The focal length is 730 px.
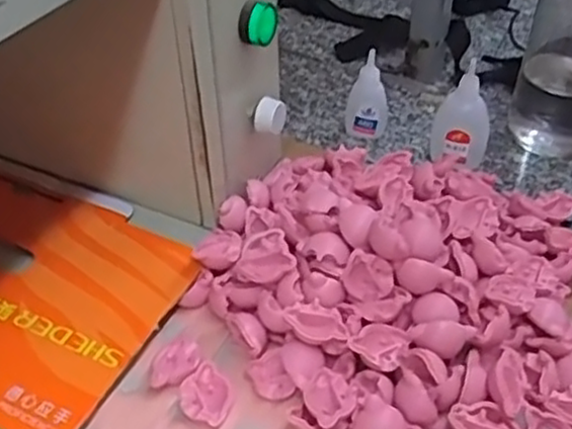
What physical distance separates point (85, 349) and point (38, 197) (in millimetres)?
143

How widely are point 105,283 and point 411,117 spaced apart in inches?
12.05

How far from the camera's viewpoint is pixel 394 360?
40.4 cm

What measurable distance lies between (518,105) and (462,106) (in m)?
0.09

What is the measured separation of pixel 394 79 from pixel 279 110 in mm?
219

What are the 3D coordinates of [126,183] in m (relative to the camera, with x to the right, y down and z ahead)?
(-0.111, -0.022, 0.512)

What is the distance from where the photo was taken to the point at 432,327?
0.40 meters

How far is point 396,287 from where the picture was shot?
426mm

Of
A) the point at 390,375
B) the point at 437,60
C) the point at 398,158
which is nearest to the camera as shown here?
the point at 390,375

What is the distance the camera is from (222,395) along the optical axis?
408 millimetres

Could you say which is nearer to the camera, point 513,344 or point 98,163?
point 513,344

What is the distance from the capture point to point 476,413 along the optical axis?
38.8 centimetres

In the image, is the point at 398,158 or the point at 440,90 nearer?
the point at 398,158

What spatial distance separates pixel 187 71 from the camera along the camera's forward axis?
421 mm

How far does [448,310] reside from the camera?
0.43 meters

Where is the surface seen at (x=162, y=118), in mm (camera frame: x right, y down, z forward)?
(-76, -59, 456)

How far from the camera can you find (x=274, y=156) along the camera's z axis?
22.61 inches

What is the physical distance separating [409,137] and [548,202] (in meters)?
0.13

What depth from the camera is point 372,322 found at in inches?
16.41

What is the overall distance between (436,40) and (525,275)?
0.883 feet

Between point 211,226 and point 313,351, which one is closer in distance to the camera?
point 313,351

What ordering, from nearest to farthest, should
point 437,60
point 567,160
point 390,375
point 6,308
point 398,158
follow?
point 390,375 → point 6,308 → point 398,158 → point 567,160 → point 437,60

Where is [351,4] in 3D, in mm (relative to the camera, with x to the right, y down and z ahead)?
(71, -228, 784)
